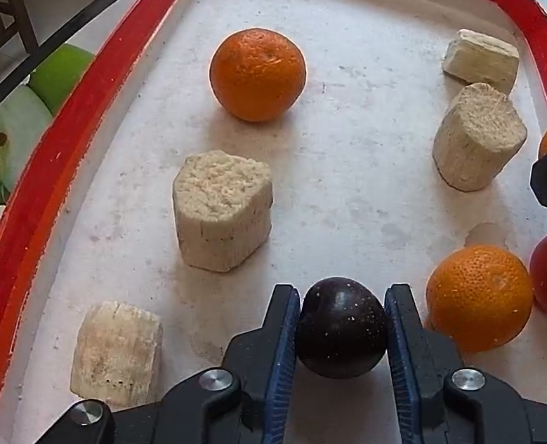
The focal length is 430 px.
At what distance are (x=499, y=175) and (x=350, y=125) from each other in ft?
0.230

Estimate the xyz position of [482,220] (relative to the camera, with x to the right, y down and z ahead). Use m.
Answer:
(0.083, 0.000, 0.158)

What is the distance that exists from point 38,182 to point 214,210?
60mm

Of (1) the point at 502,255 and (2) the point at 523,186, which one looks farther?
(2) the point at 523,186

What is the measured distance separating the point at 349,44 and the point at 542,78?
4.45 inches

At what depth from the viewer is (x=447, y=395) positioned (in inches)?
3.02

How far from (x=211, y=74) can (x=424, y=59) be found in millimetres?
114

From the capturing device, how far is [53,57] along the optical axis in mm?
164

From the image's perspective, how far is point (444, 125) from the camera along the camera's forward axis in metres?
0.156

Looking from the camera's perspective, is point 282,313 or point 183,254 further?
point 183,254

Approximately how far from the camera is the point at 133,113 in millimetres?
167

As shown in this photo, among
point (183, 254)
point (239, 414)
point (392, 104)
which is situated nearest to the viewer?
point (239, 414)

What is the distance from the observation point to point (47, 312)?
129mm

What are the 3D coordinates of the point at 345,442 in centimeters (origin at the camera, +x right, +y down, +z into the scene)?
(1.9, 6.7, 11.8)

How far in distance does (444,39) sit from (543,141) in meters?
0.104

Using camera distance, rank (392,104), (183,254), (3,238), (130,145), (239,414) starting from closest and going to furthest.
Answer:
(239,414) < (3,238) < (183,254) < (130,145) < (392,104)

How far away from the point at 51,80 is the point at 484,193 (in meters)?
0.191

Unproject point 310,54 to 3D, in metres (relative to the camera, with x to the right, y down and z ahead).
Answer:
(0.016, -0.078, 0.191)

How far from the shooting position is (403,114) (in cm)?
18.0

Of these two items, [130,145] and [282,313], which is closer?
[282,313]

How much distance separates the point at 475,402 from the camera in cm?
7.1

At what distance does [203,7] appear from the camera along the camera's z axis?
0.201 m

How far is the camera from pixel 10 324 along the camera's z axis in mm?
113
